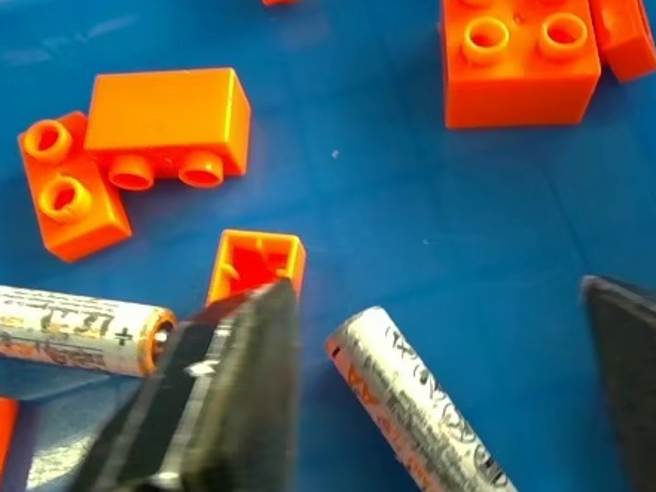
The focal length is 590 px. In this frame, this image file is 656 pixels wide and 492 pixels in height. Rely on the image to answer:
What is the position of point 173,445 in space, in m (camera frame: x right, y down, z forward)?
(-0.016, 0.020, 0.062)

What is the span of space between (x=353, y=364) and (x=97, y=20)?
11.7 cm

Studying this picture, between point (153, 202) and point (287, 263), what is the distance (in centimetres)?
4.0

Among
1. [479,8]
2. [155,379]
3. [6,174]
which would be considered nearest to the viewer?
[155,379]

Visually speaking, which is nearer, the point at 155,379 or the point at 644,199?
the point at 155,379

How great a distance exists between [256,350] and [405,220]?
0.179 feet

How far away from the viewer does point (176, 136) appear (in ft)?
0.411

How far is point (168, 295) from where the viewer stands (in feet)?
0.431

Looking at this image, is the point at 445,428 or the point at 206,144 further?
the point at 206,144

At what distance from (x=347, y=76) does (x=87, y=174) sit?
63 mm

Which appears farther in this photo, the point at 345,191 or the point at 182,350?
the point at 345,191

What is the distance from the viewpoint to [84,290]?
13.5 centimetres

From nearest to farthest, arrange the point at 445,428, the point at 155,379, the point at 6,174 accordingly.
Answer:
1. the point at 155,379
2. the point at 445,428
3. the point at 6,174

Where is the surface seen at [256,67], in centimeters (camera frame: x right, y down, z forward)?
(-1.7, -4.4, 14.7)

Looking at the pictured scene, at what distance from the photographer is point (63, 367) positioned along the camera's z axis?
0.128m

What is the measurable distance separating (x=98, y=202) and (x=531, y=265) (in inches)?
3.65

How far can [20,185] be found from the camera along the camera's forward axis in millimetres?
147

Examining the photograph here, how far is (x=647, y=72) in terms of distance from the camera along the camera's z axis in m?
0.123

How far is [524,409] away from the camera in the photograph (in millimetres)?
111

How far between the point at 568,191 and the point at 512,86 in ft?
0.086

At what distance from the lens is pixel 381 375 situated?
10.4 cm

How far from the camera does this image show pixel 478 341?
0.117 m

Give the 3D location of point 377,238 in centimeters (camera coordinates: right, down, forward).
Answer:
(1.1, -0.2, 12.8)
